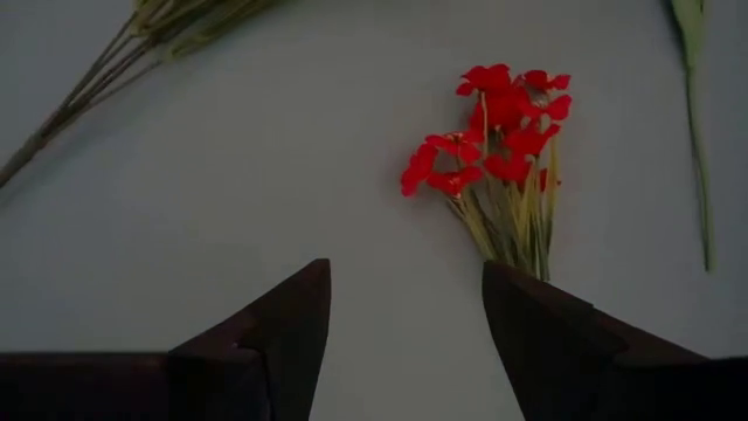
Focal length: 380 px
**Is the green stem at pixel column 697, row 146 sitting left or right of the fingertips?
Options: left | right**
right

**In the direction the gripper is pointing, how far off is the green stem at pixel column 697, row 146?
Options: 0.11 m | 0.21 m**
0.21 m

